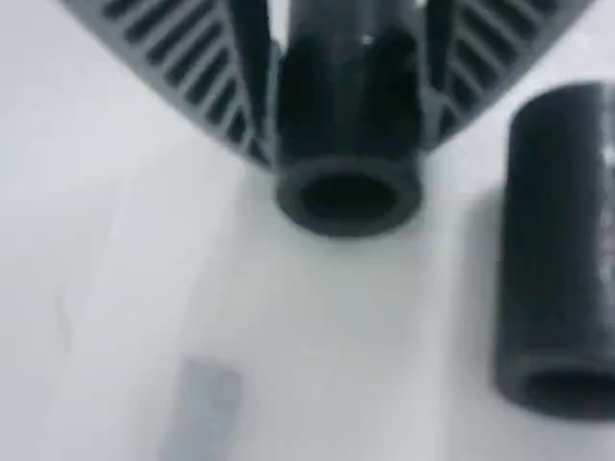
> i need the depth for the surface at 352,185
0.132 m
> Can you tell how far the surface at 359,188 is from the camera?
0.131 m
